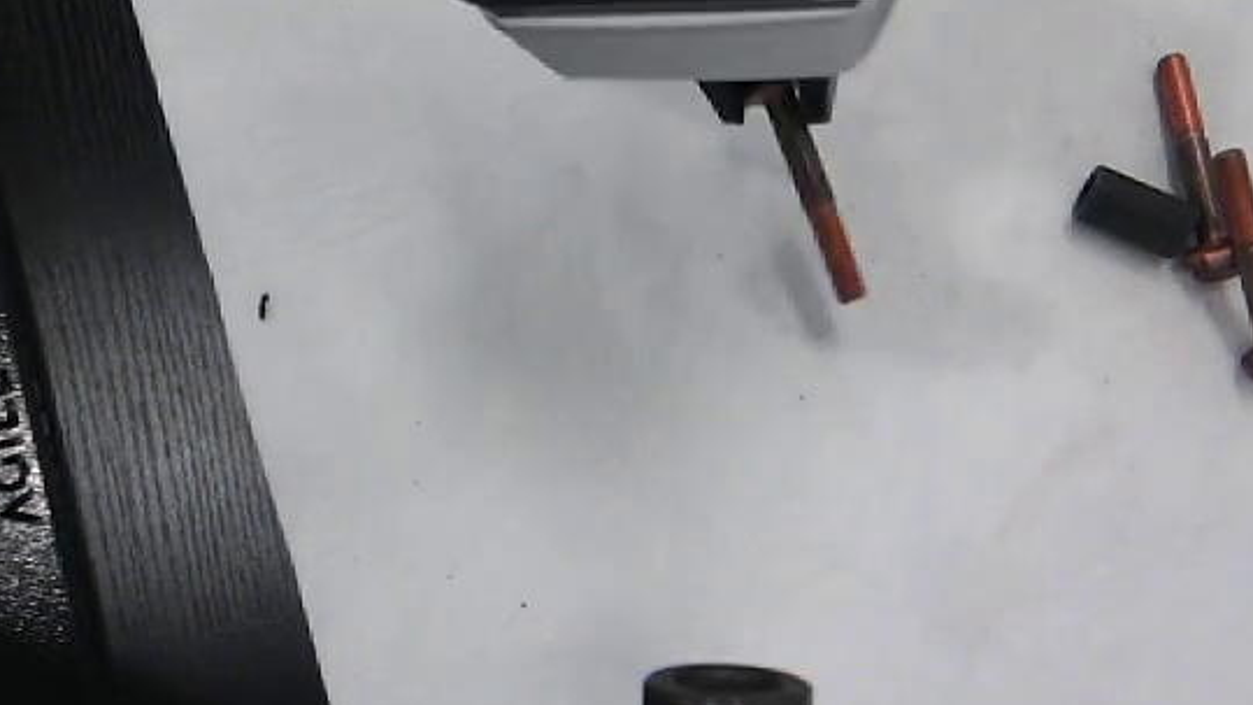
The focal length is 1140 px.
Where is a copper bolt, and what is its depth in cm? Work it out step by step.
Location: (1209, 264)
Endpoints: (1168, 57), (1215, 281)
Span in pixels = √((1215 - 1168)² + (281 - 57)²) = 229 px
True span ≈ 7.3 cm
Depth = focal length · true span / span in pixels = 1140 · 7.3 / 229 = 36.3 cm
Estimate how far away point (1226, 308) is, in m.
0.370
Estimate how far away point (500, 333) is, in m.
0.356
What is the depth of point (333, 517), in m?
0.348
